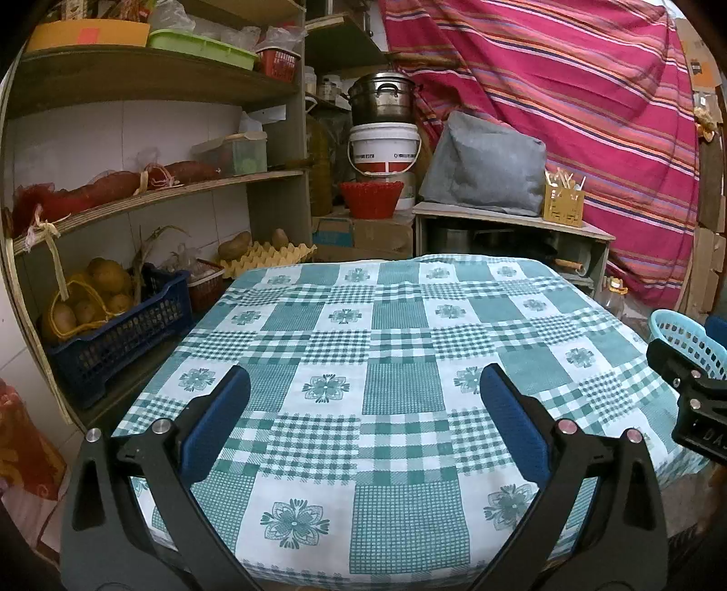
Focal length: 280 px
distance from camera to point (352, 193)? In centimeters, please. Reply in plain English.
Approximately 92.0cm.

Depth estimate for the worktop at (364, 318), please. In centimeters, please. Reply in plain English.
I'd say 40.5cm.

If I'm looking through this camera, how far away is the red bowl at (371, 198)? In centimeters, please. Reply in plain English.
Around 91.0cm.

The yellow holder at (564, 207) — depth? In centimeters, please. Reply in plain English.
Approximately 75.6cm.

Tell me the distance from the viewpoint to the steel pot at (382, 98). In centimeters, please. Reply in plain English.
I'd say 91.8cm.

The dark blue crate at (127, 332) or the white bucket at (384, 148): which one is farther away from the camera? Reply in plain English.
I think the white bucket.

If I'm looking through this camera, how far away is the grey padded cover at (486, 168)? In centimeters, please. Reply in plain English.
The depth is 86.5cm.

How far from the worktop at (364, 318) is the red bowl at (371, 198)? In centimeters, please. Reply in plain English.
Best guess: 61.3cm.

